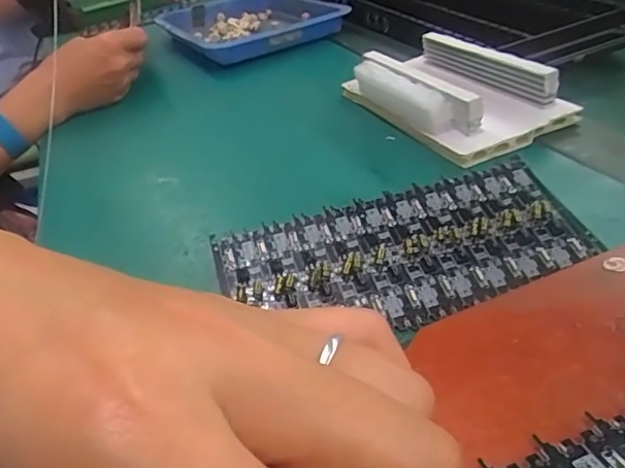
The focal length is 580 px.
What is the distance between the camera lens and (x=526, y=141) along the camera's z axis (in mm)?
351

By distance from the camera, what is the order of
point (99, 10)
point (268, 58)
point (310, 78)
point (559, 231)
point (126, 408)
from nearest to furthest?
point (126, 408) → point (559, 231) → point (310, 78) → point (268, 58) → point (99, 10)

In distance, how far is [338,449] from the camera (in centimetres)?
9.2

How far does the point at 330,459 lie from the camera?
92mm

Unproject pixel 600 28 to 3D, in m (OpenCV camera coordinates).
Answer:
(0.229, -0.163, 0.458)

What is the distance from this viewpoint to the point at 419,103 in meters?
0.371

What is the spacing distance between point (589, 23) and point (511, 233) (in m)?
0.288

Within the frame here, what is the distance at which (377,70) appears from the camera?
418 millimetres

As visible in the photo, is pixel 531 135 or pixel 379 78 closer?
pixel 531 135

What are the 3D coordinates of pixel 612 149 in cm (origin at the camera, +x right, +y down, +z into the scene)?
(17.2, -4.8, 33.1)

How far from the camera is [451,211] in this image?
0.281 meters

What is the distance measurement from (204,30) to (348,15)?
0.625 ft

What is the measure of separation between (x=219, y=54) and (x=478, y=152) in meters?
0.347

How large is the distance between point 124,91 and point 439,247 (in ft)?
1.392

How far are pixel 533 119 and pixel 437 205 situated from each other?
123 millimetres

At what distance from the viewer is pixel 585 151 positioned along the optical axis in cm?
33.6

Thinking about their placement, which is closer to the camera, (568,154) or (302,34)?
(568,154)

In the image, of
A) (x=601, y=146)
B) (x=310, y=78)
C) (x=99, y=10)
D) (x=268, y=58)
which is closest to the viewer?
(x=601, y=146)

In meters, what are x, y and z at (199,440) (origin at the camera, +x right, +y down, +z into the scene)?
(-0.017, 0.031, 0.085)

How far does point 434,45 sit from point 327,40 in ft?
0.646

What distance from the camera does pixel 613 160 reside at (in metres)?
0.325

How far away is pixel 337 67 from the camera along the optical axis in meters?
0.529

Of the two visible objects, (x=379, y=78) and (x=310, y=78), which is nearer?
(x=379, y=78)
